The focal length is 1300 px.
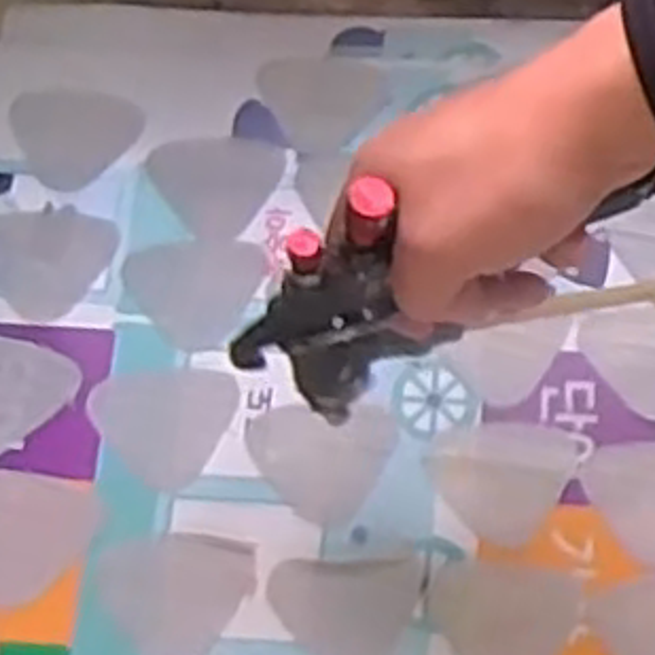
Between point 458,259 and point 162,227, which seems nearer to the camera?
point 458,259

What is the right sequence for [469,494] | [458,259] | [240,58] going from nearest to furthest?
[458,259]
[469,494]
[240,58]

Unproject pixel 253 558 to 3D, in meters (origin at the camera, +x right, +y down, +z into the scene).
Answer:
(-0.031, 0.100, 0.566)

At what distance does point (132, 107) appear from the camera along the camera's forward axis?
64.9 cm

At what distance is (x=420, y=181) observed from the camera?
0.403 meters

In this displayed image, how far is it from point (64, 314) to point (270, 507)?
132 millimetres

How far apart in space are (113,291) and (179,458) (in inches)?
3.43

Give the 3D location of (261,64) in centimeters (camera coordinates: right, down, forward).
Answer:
(-3.2, -13.2, 65.3)

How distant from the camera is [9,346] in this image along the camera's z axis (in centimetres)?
60.1

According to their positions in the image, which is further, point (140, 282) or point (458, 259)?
point (140, 282)

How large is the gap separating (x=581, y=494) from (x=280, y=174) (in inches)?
8.19

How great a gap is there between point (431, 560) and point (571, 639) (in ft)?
0.224

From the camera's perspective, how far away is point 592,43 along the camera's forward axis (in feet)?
1.248

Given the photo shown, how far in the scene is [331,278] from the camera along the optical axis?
438 millimetres

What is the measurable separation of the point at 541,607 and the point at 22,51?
0.373m

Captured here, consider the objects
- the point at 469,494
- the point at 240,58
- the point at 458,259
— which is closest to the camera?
the point at 458,259

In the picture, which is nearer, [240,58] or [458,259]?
[458,259]

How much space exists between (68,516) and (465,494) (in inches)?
6.77

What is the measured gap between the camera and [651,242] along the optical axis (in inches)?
23.69

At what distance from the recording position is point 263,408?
59.1 cm

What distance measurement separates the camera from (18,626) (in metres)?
0.557

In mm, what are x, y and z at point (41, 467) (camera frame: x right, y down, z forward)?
(-124, 61, 581)

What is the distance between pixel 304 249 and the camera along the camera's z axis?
16.50 inches
